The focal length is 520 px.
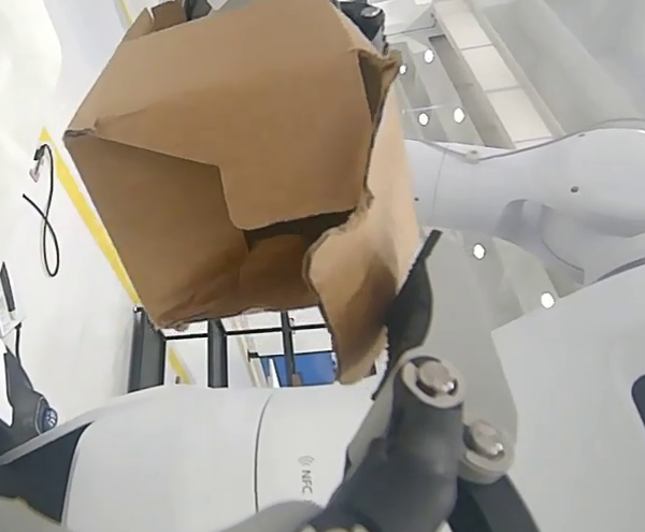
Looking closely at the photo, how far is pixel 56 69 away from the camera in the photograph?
1.760 feet

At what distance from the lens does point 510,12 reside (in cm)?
559.0

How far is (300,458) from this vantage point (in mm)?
431

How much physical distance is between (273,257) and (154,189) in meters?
0.047

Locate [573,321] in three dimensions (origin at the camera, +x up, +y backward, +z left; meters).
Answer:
(-0.037, -0.430, -0.170)

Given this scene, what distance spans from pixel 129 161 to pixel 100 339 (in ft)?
7.029

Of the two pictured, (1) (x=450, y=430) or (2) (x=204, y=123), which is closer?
(1) (x=450, y=430)

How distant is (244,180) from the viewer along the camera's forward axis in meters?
0.129

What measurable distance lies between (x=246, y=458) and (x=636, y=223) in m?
0.380

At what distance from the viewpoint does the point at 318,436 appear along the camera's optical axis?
443mm

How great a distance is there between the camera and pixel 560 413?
39.3 centimetres

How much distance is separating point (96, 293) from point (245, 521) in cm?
218.2

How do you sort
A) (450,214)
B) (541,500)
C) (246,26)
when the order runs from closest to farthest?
1. (246,26)
2. (541,500)
3. (450,214)

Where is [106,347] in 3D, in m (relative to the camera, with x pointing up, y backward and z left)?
(-0.370, -2.123, 0.903)

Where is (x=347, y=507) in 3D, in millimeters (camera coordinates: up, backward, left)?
(-29, -69, -3)

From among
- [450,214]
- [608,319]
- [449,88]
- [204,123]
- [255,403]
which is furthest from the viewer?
[449,88]

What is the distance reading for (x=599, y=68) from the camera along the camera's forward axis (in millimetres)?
5060

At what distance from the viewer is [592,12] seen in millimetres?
4939

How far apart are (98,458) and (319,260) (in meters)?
0.460

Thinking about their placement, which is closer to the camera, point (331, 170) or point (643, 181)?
point (331, 170)

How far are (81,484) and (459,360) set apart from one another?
0.471 meters

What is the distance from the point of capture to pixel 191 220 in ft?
0.472

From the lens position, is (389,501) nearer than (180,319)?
Yes
